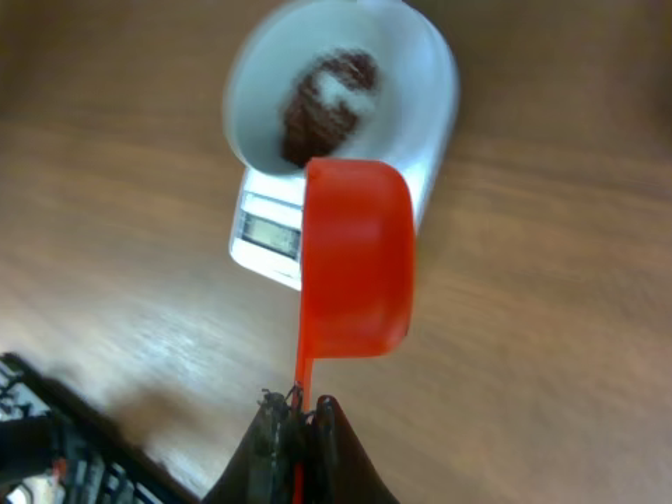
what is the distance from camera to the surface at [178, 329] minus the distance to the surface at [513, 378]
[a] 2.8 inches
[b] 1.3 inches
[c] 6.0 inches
c
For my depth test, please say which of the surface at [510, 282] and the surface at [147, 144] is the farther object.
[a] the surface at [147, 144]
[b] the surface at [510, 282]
a
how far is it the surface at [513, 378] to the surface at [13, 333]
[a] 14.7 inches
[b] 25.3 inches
b
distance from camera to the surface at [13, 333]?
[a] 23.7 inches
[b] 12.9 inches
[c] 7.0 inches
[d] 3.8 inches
a
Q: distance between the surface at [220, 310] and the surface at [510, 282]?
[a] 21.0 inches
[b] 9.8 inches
b
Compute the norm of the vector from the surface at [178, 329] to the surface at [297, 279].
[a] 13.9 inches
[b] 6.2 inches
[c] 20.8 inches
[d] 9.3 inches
b
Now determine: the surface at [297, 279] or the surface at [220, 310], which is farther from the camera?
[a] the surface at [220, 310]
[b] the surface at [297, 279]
a
